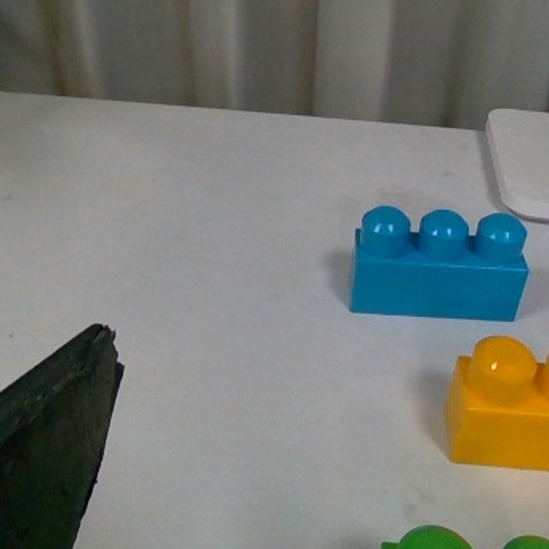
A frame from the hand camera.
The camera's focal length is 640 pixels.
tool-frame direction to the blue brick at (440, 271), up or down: Down.
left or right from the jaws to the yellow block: Right.
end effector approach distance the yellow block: 11.4 centimetres.
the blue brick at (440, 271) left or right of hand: Right.
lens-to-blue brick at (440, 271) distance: 35.1 centimetres.
